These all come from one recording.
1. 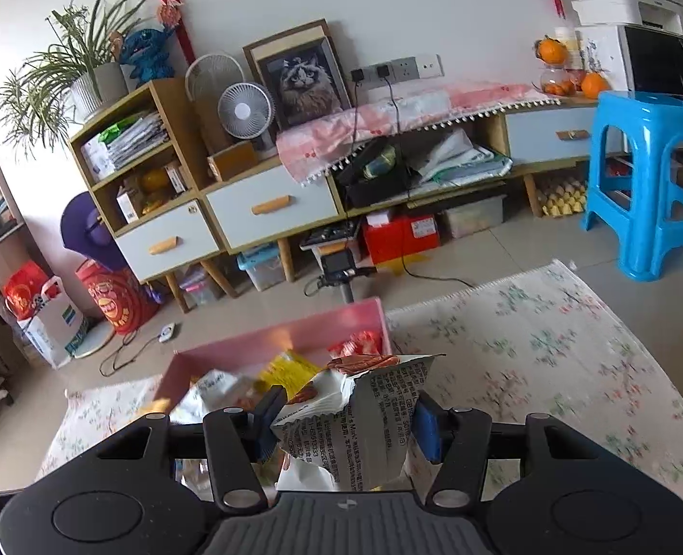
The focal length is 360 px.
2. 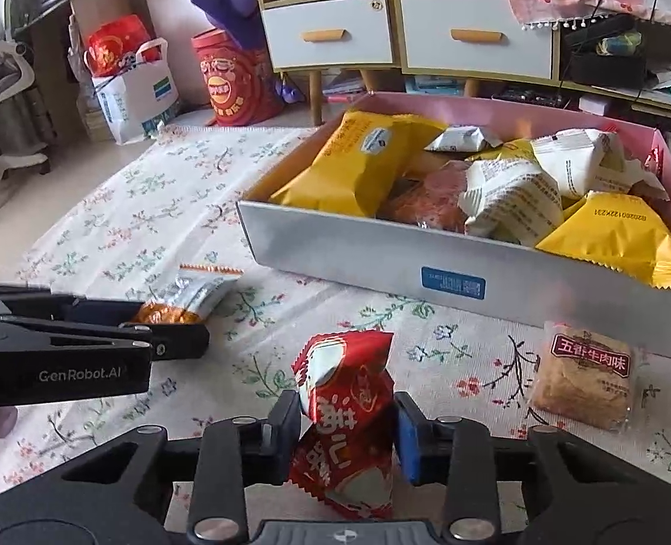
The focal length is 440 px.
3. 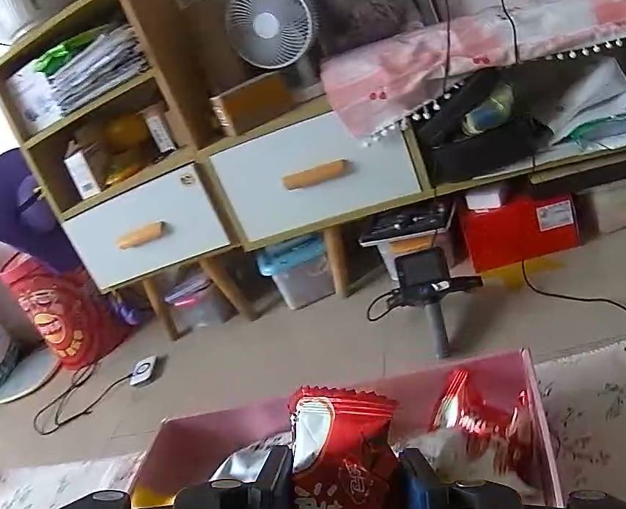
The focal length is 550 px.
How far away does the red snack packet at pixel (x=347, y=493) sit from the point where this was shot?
11.3 cm.
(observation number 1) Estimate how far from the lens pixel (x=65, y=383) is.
I'd estimate 117.7 cm.
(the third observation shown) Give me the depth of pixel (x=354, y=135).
Depth: 96.0 cm.
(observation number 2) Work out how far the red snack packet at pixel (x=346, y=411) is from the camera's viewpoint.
Depth: 11.7 cm.
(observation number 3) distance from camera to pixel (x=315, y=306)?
118.8 cm, roughly.
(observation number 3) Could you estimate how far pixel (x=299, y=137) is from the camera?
The depth is 98.4 cm.
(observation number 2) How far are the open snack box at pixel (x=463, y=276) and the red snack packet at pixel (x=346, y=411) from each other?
Close to 10.5 cm.
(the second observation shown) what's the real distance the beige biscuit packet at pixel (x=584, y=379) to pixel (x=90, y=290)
Straight line: 31.9 cm.
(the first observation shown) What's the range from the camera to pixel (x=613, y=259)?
About 80.1 cm.
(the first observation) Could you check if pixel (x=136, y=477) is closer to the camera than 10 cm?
yes
